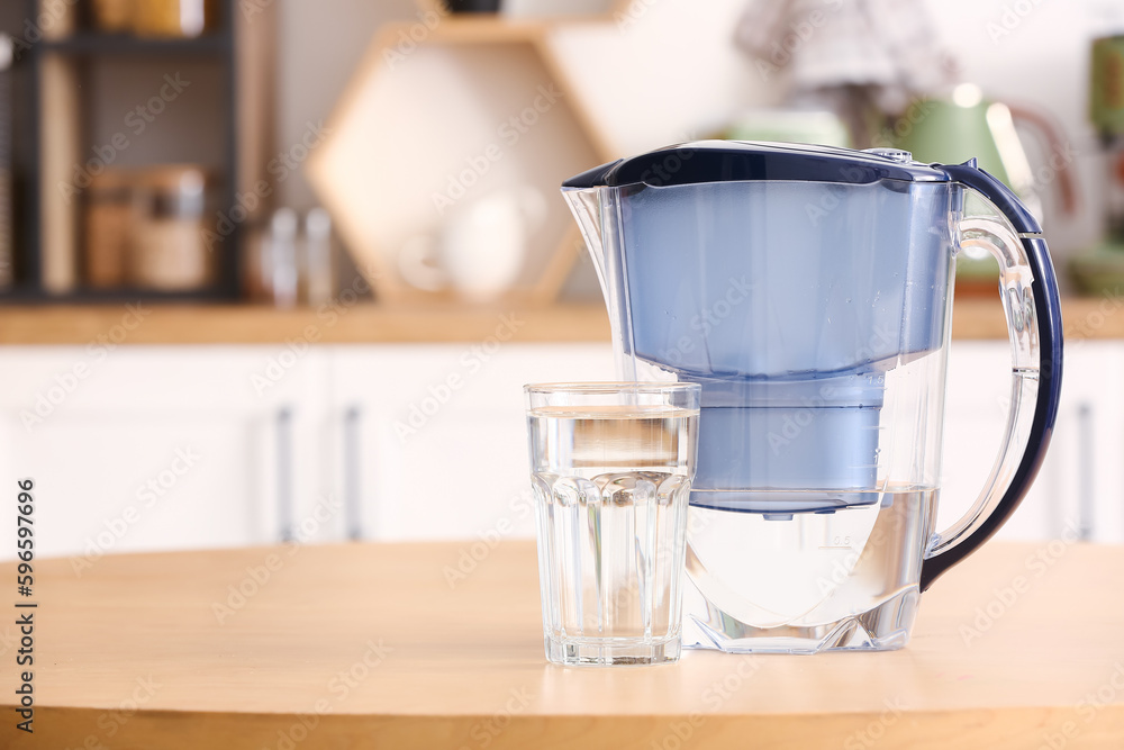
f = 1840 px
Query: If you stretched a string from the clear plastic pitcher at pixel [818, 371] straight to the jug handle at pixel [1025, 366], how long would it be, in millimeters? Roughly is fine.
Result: 107 mm.
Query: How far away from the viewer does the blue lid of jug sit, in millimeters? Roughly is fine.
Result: 926 mm.
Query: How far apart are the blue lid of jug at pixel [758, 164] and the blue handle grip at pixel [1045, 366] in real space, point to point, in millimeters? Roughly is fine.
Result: 178 mm.
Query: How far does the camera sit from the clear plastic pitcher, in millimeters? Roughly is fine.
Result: 933 mm.
